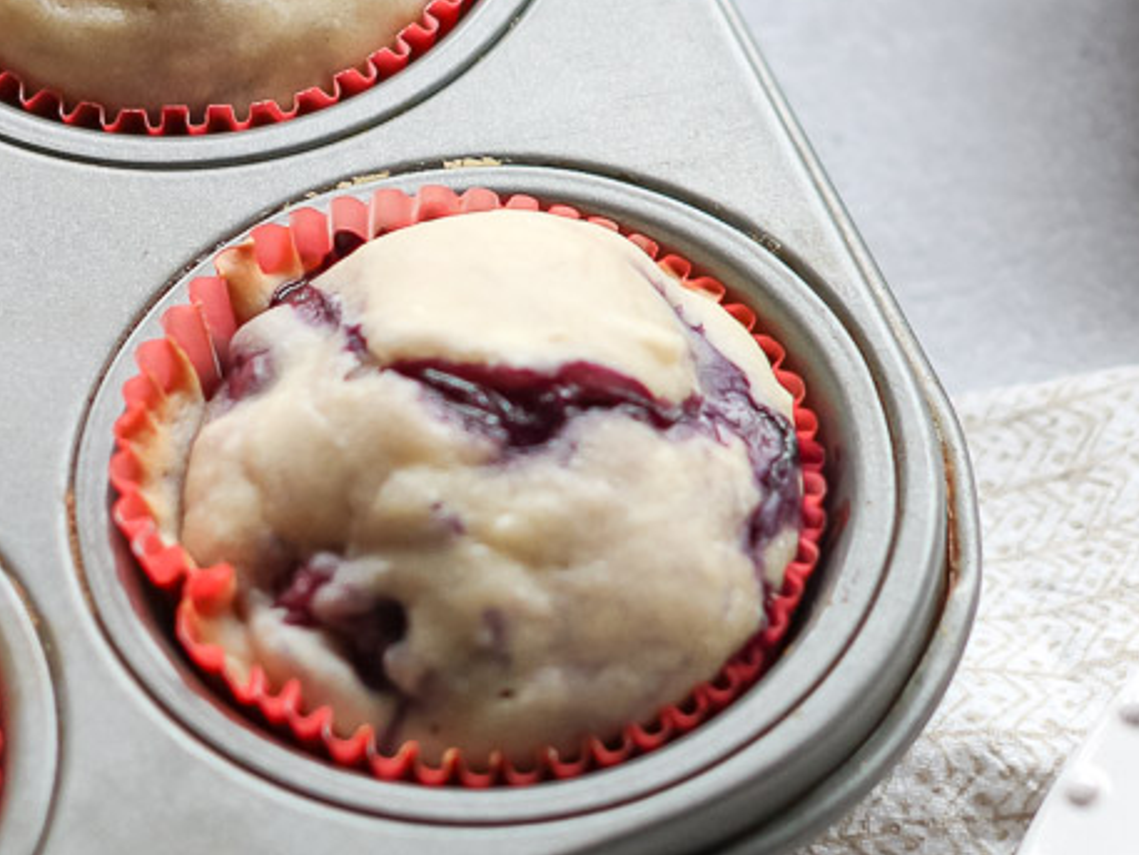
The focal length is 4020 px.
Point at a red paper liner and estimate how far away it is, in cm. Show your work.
Location: (215, 582)
Edges: (138, 355), (766, 661)
Apparent span = √((766 - 138)² + (661 - 355)²) = 699 px
Real span ≈ 7.0 cm
Distance from the camera = focal length × real span / apparent span = 4020 × 7.0 / 699 = 40.3 cm
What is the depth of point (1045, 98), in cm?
48.0
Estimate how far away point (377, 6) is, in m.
0.423
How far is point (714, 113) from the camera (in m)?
0.413
